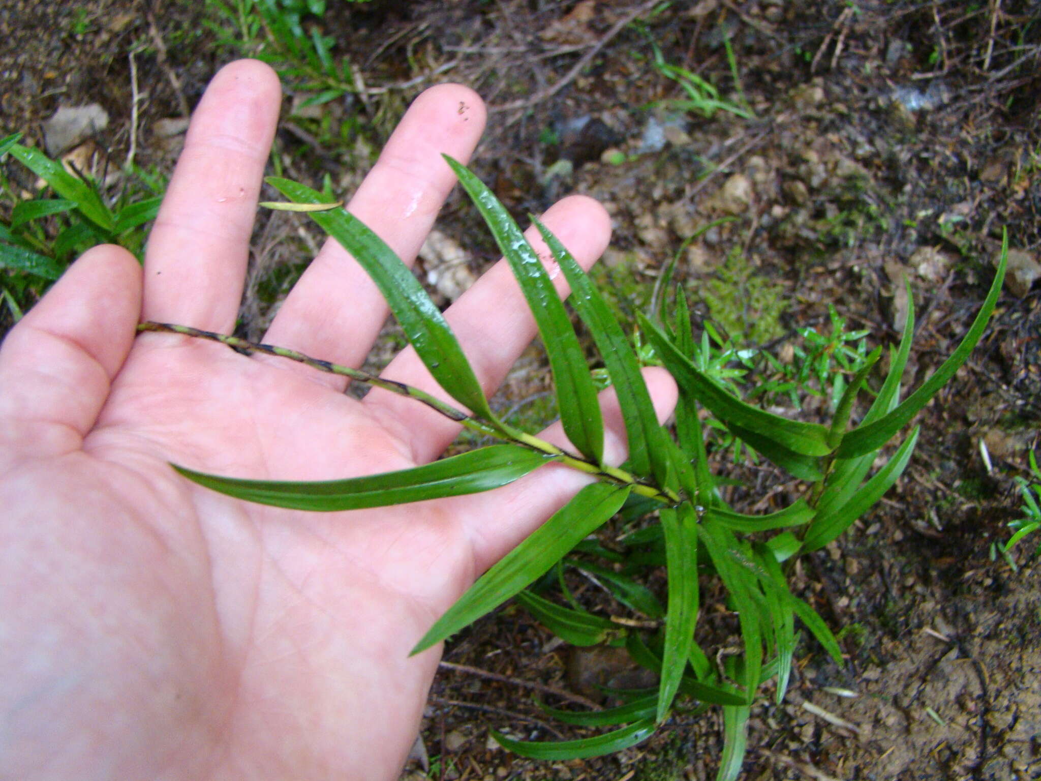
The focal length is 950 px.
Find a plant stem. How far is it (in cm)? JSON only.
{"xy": [433, 404], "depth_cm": 25.2}
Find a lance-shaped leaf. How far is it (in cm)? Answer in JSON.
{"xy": [386, 482], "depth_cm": 23.2}
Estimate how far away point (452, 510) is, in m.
0.27
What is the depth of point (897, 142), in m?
0.36
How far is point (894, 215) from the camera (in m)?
0.35
